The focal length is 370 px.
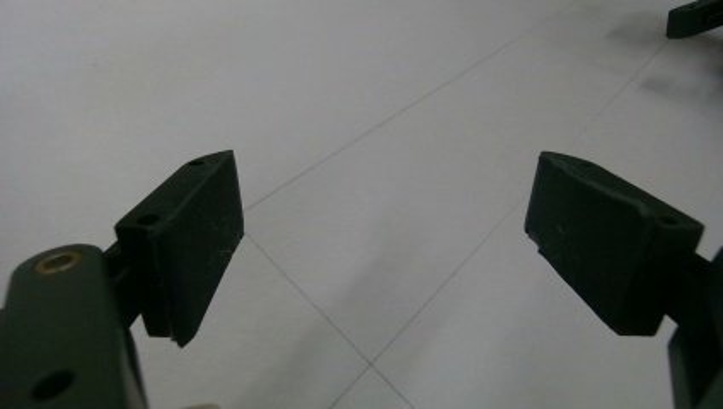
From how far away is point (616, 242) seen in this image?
7.4cm

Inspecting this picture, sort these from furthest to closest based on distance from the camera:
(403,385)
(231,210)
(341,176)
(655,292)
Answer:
(341,176) → (403,385) → (231,210) → (655,292)

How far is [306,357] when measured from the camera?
14.2 cm

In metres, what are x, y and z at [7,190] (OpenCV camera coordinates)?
(-0.171, -0.007, 0.178)

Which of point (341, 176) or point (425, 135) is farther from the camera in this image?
point (425, 135)

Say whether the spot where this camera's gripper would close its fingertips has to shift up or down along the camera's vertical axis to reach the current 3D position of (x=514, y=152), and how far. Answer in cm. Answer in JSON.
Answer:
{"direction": "up", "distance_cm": 2.7}

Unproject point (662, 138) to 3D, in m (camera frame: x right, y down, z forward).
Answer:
(0.206, -0.045, 0.251)

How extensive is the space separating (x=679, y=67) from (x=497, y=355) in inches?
12.95

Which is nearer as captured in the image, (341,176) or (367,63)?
(341,176)

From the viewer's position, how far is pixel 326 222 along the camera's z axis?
180mm

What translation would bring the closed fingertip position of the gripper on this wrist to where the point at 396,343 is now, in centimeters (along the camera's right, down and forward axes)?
(0.9, 6.1, 4.1)

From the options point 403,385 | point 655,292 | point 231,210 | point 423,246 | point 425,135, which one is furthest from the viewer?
point 425,135

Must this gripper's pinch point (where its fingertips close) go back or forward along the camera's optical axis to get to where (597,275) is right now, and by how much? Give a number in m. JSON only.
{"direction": "back", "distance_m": 0.028}

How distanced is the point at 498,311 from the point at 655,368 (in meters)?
0.07

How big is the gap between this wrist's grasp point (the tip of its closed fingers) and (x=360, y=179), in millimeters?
92

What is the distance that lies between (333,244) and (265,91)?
0.12 m

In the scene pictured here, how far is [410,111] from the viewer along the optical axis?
0.24 meters

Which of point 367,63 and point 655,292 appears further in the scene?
point 367,63

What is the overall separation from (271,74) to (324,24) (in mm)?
79

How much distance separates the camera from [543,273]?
0.575 feet

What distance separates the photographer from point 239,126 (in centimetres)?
21.9

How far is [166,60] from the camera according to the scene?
0.829 feet

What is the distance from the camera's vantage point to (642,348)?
0.516 ft

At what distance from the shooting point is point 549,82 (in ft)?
0.92

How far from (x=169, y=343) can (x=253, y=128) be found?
0.409 feet

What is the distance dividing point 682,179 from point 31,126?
0.38 meters

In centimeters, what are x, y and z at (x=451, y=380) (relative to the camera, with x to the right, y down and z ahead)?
(3.5, 6.8, 14.2)
